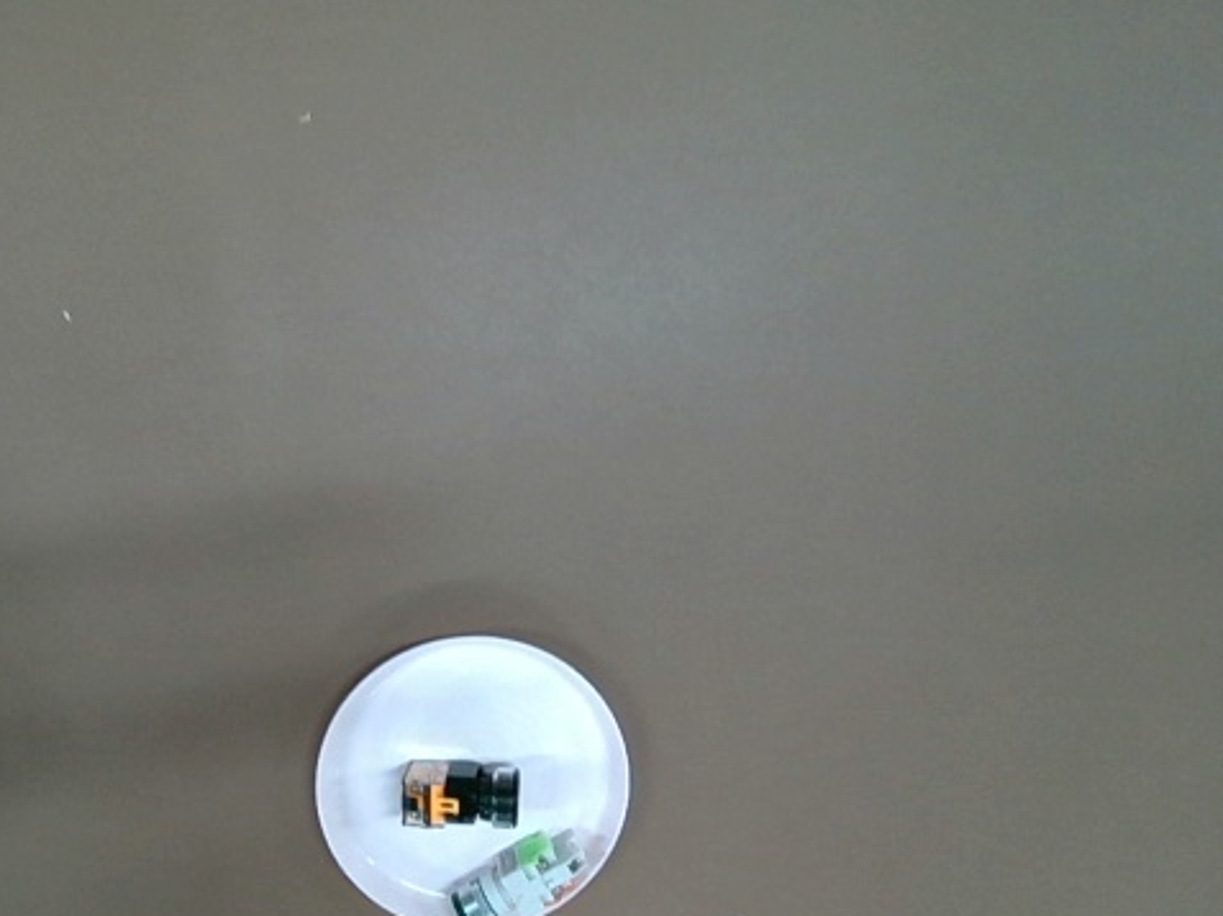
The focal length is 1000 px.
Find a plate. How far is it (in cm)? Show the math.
Pixel: (385, 850)
Edges: (314, 785), (629, 785)
Size in the image = 629 - 314 = 315 px
Actual size ≈ 18.6 cm
Distance = focal length × actual size / size in the image = 1000 × 18.6 / 315 = 59.0 cm
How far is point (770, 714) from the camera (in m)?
0.599
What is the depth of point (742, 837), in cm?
61.4
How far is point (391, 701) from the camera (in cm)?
57.9
